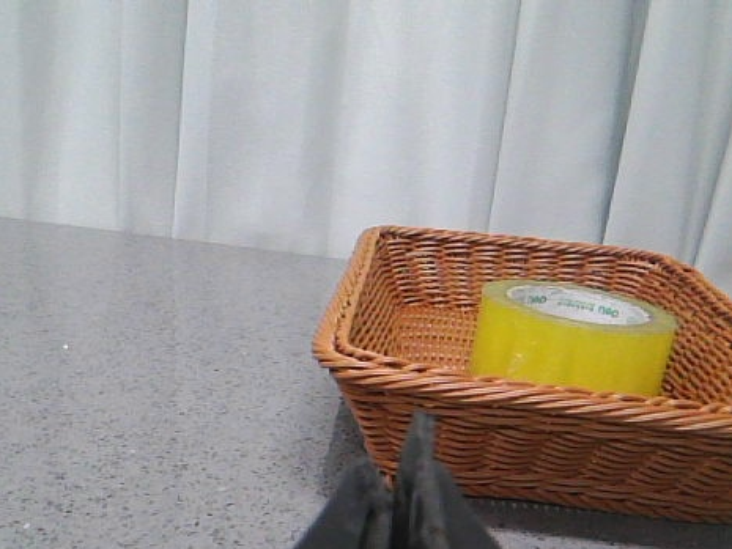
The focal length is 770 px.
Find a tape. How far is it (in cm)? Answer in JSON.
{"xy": [572, 335], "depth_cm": 39.9}
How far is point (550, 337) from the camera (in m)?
0.40
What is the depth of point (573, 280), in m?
0.61
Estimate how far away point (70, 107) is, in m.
0.75
